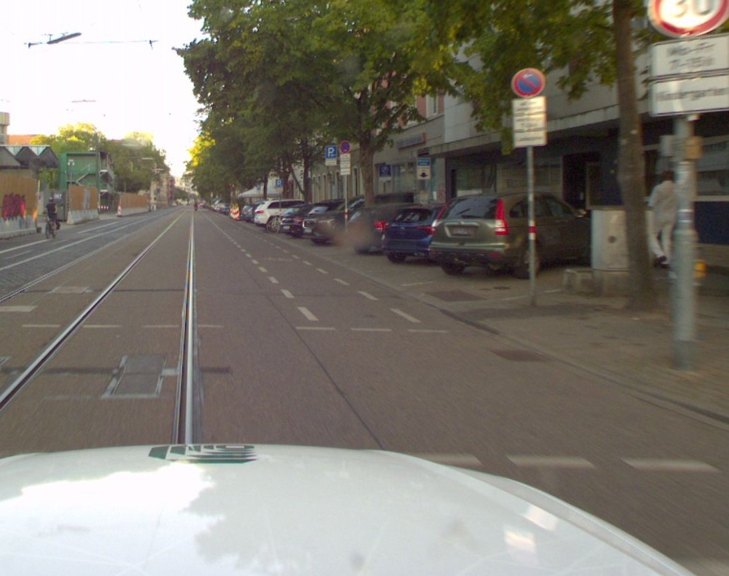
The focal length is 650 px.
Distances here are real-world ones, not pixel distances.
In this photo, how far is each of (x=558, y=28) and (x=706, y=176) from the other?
8.88 metres

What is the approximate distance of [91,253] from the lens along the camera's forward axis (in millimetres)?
18386

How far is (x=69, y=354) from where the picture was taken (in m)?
6.16

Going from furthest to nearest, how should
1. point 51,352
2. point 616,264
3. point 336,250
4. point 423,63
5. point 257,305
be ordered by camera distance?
point 336,250, point 423,63, point 616,264, point 257,305, point 51,352

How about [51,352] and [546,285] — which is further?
[546,285]

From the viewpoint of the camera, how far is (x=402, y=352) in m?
7.28

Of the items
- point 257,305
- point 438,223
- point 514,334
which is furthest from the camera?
point 438,223

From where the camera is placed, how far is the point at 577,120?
16.4 meters

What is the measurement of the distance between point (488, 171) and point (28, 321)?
22.9 metres

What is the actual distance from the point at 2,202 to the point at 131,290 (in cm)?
2032

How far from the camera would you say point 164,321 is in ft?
26.5

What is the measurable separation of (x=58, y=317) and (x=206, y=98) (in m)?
15.9

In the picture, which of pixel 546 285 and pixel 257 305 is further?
pixel 546 285

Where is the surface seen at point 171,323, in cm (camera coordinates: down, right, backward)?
(48, -245, -794)

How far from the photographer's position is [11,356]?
19.9 ft

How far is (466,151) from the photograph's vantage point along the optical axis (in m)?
24.5

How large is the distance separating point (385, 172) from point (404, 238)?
19614 mm

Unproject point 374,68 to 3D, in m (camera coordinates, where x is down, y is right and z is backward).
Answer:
(-6.96, 0.22, -20.93)

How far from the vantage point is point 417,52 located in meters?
16.3

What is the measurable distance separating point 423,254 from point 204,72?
11.6 meters

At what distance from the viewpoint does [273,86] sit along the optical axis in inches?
813

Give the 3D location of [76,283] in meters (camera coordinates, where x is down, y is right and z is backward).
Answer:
(-0.01, -5.47, -11.46)

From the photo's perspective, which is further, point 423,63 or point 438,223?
point 423,63
